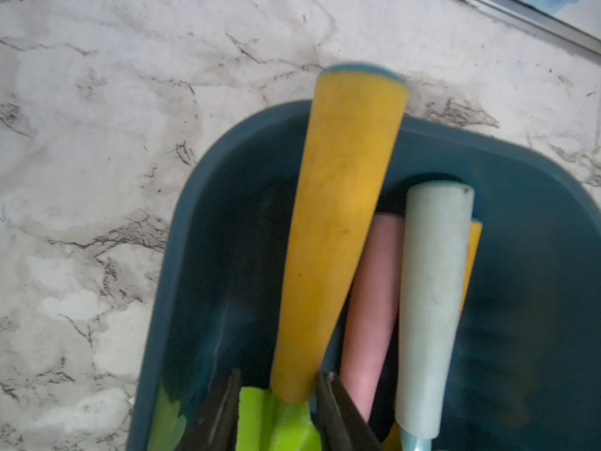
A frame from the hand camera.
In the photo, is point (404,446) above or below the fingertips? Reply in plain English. Point (404,446) appears below the fingertips in the photo.
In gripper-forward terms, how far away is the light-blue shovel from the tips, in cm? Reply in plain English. Approximately 2.5 centimeters.
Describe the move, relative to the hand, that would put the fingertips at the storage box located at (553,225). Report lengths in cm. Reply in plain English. Roughly 11.4 centimeters right, 4.4 centimeters up and 3.6 centimeters forward.
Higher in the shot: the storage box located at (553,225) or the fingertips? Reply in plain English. The storage box located at (553,225) is higher in the shot.
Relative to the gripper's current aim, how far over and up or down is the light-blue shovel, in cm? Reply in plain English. 6.7 centimeters right and 1.5 centimeters up, roughly.
